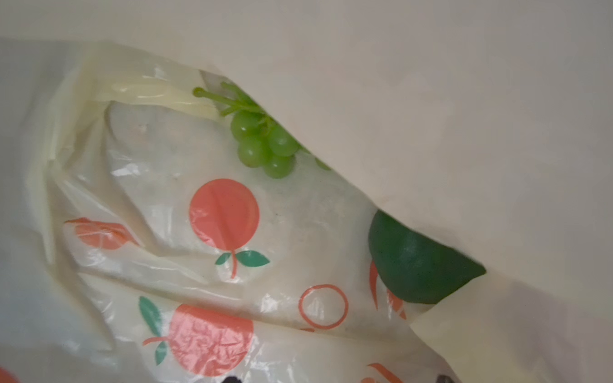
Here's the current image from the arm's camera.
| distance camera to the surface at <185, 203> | 19.8 cm |
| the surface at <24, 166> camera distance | 19.1 cm |
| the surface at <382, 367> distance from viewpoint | 19.6 cm |
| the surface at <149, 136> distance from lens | 20.3 cm |
